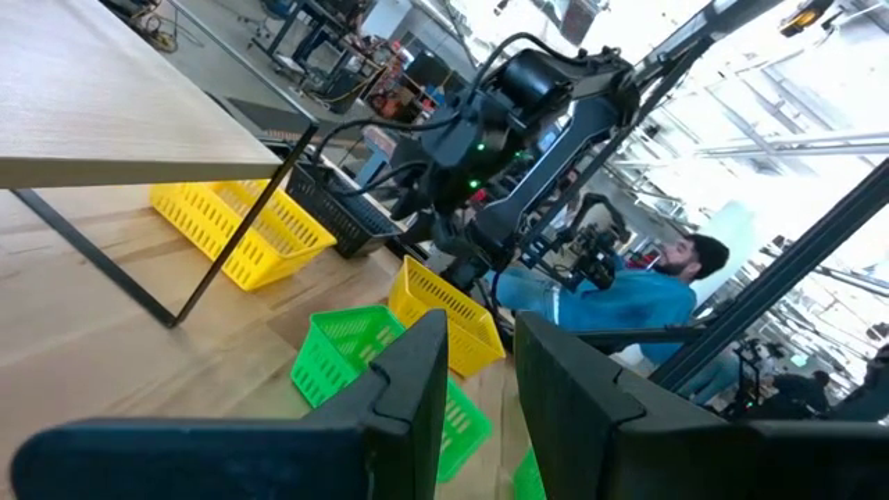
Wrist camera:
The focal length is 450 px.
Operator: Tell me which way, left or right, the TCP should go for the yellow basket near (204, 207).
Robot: left
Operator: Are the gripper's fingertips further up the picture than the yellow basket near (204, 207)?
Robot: no
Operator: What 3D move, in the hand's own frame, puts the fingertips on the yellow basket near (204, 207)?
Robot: 22.4 cm to the left, 4.0 cm down and 28.6 cm forward
